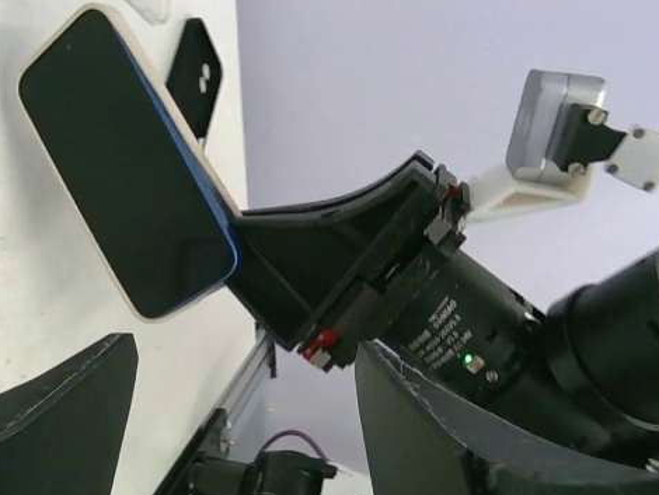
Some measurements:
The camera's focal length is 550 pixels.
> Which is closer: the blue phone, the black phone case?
the blue phone
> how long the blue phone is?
5.5 inches
